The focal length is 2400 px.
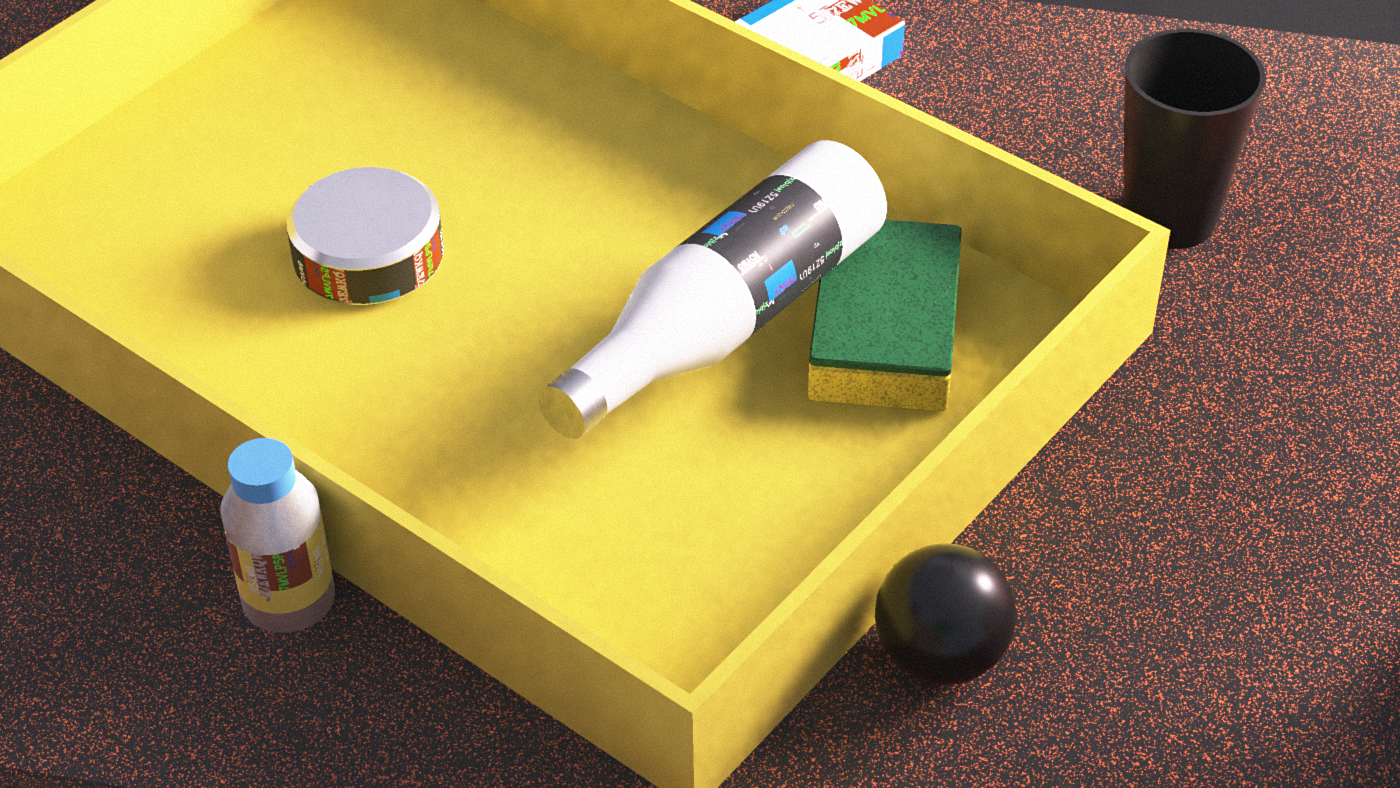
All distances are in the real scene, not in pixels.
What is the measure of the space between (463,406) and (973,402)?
0.271 m

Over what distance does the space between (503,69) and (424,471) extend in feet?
1.100

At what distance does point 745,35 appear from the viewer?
4.532ft

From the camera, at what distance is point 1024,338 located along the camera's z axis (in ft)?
4.294

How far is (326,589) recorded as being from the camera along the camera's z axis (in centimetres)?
117.5

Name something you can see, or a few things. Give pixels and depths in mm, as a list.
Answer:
- ball (945, 613): 1104 mm
- bottle (276, 539): 1126 mm

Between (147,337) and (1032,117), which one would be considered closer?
(147,337)

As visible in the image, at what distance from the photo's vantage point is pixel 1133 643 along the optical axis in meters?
1.165

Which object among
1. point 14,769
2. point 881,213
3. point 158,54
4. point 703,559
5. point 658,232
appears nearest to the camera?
point 14,769

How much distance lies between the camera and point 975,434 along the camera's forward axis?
46.00 inches

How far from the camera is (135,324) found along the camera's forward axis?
1.323 meters

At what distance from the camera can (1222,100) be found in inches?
52.92

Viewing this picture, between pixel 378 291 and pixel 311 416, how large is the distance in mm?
88

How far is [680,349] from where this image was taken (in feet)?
3.909

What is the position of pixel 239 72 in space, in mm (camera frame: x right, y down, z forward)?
(-284, -198, 1478)

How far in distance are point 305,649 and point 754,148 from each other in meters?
0.434

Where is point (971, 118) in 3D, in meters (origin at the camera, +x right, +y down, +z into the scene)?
(0.164, -0.166, 1.445)

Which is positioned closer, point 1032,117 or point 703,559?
point 703,559
